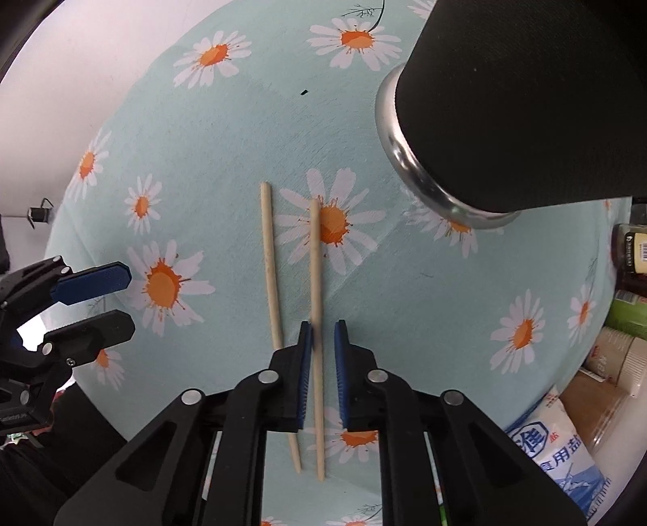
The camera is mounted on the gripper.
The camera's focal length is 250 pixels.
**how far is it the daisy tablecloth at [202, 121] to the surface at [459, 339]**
20.1 centimeters

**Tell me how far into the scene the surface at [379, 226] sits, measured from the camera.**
12.2 centimeters

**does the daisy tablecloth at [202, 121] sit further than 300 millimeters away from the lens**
no

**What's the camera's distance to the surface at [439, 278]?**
12.4 centimeters

